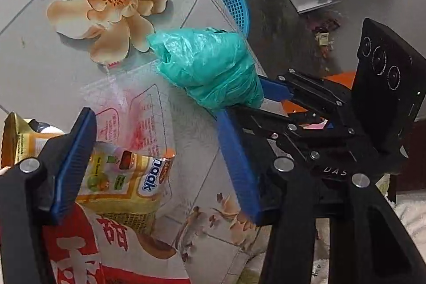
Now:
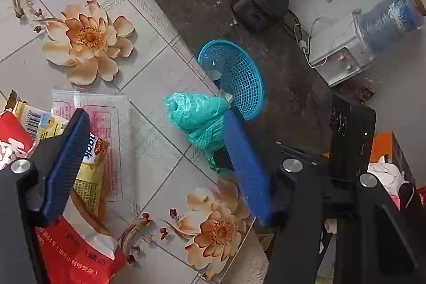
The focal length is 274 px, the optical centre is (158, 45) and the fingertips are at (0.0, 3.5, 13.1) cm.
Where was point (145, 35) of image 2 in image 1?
out of view
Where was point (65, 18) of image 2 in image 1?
out of view
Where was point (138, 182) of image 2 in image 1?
[186, 175]
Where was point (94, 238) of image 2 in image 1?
[168, 267]
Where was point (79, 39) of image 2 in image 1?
out of view
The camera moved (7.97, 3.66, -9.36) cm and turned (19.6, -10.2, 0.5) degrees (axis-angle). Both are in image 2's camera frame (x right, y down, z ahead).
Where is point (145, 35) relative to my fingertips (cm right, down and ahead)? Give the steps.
Match in image 1: out of view, so can't triangulate
Estimated depth ≈ 34.4 cm
Right of the camera = (x - centre x) · depth / focal length = (145 - 158) · 34.4 / 274 = -1.6 cm
Down from the camera = (y - centre y) · depth / focal length = (35 - 45) · 34.4 / 274 = -1.3 cm
Offset = (right, down, depth) - fingertips = (-1.6, -1.3, 34.4) - (0.0, 3.5, 13.1) = (-1.6, -4.8, 21.3) cm
Between the fingers? no
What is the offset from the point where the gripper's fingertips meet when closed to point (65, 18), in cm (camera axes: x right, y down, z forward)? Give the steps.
Match in image 1: out of view, so can't triangulate
Estimated depth ≈ 29.9 cm
Right of the camera ≈ -10.6 cm
Down from the camera ≈ -3.1 cm
Offset = (right, down, depth) - fingertips = (-10.6, -3.1, 29.9) - (0.0, 3.5, 13.1) = (-10.6, -6.6, 16.8) cm
Between the fingers? no
